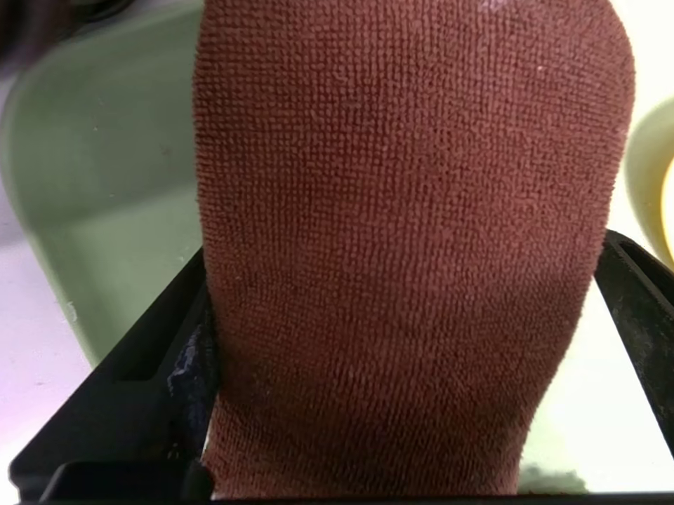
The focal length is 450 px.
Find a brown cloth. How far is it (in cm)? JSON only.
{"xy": [406, 210], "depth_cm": 7.2}
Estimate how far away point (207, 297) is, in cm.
9.0
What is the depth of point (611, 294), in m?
0.11
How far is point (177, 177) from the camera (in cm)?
12.9
